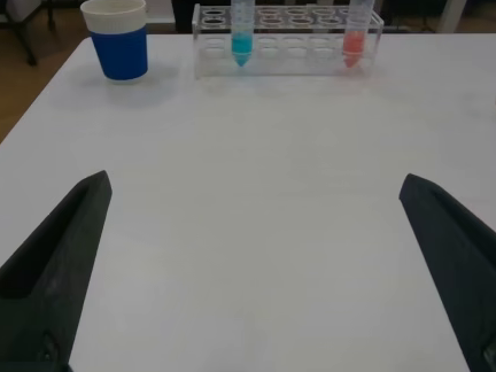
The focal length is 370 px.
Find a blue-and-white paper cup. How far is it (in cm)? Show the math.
Location: (124, 28)
Edge pixels: (92, 40), (145, 37)
Span in the image = √((145 − 92)² + (40 − 37)²) = 53 px
Physical span ≈ 6.4 cm
Depth = focal length × physical span / span in the image = 370 × 6.4 / 53 = 44.7 cm
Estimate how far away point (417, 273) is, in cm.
27.1
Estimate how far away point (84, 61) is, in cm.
54.7
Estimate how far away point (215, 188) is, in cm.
34.0
